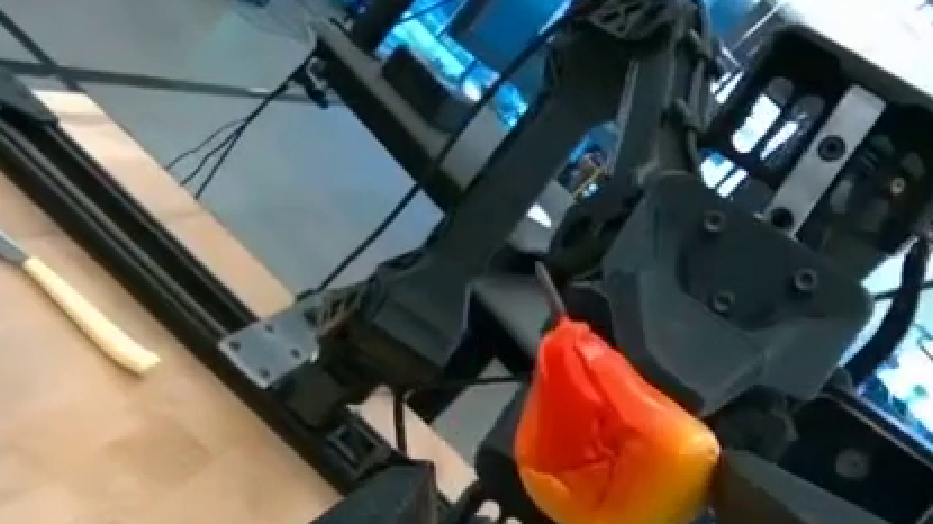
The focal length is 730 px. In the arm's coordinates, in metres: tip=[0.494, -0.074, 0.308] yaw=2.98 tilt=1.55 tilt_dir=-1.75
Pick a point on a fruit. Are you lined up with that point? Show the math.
Fruit: pixel (610, 437)
Where the gripper would land if lowered vertically: (572, 476)
Gap right in the picture ≈ 0.000 m
Gap up in the picture ≈ 0.000 m
Picture right, in the arm's axes = (cos(yaw), sin(yaw)) = (cos(2.98), sin(2.98)) = (-0.987, 0.161)
Picture up, in the arm's axes = (-sin(yaw), cos(yaw)) = (-0.161, -0.987)
Move = gap right × picture right + gap up × picture up = 0.000 × (-0.987, 0.161) + 0.000 × (-0.161, -0.987) = (0.000, 0.000) m
New position = tip + move = (0.494, -0.074) + (0.000, 0.000) = (0.494, -0.074) m
Distance to move = √(0.000² + 0.000²) = 0.000 m
Lined up (within 0.02 m)? 0.000 < 0.02, so yes
